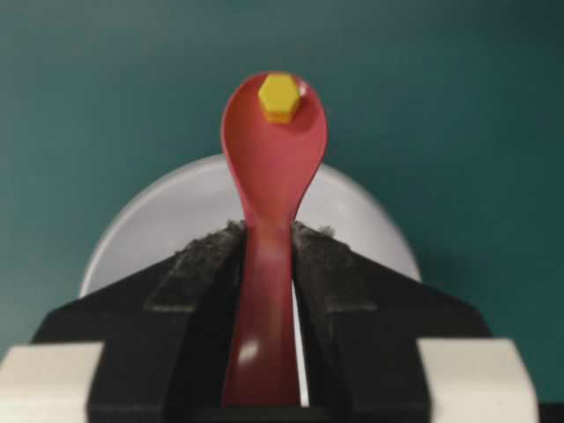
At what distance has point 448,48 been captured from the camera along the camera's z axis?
39.6 centimetres

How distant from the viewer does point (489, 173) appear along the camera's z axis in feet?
1.17

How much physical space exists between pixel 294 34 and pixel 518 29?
15.8 centimetres

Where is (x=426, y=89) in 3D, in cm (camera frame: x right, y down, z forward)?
(9.9, -8.7, 38.2)

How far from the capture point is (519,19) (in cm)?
40.6

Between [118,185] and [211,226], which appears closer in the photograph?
[211,226]

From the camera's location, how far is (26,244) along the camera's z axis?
33.5 cm

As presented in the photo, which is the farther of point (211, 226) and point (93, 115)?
point (93, 115)

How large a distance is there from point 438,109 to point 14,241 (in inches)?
10.88

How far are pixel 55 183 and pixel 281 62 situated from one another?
0.551 ft

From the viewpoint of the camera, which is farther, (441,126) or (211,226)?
(441,126)

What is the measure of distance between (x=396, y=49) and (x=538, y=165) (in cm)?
12.2

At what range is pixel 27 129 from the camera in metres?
0.37

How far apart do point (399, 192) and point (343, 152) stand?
1.73 inches

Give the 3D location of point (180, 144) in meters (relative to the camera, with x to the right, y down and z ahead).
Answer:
(-0.063, -0.048, 0.365)

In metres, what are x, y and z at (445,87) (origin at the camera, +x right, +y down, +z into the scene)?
(0.112, -0.088, 0.383)

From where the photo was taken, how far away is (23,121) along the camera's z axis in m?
0.37

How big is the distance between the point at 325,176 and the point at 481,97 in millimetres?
166

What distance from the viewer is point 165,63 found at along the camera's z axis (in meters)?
0.39

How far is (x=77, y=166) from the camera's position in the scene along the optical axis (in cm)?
35.8

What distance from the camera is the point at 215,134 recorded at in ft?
1.21
